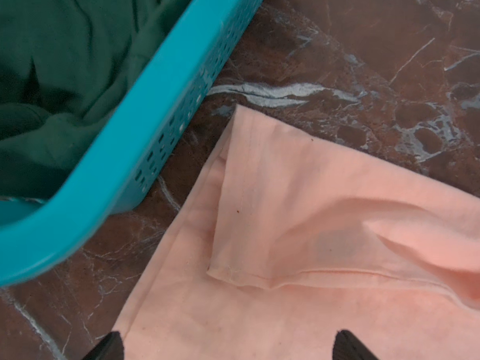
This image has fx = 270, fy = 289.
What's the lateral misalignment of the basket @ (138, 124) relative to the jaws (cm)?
Left: 2.4 cm
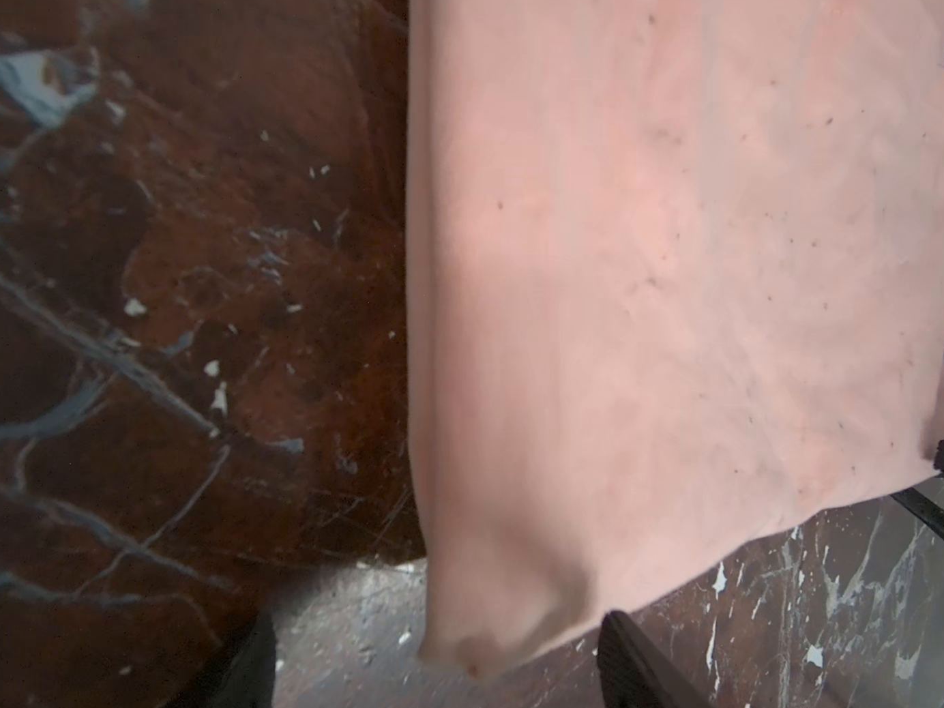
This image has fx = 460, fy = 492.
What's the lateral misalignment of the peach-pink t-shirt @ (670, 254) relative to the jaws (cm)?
Right: 6.2 cm
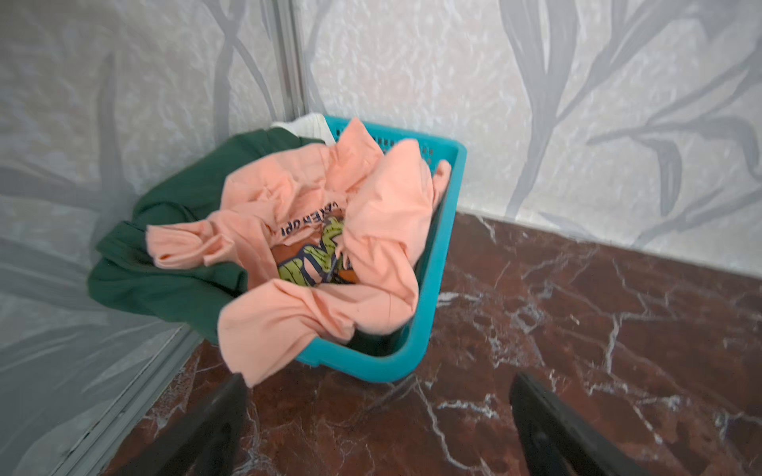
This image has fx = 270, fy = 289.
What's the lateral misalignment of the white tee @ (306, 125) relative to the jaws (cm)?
Left: 10.9 cm
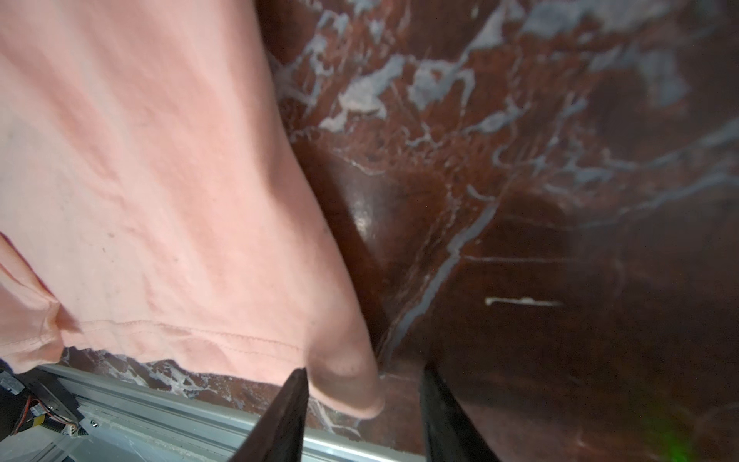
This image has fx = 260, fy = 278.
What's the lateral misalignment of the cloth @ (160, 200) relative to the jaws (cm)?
Left: 6.6 cm
